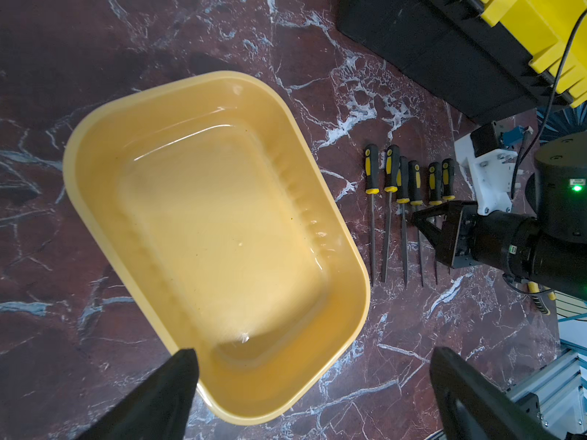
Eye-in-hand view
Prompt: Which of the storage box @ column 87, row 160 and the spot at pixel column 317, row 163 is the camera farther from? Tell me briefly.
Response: The spot at pixel column 317, row 163 sits farther back.

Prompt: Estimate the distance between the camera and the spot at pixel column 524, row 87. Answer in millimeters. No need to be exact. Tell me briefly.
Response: Close to 322 mm.

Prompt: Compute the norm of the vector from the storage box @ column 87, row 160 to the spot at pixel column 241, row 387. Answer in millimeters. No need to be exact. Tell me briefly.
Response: 202 mm or so.

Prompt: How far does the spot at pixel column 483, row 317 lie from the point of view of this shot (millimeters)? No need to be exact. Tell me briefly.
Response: Close to 403 mm.

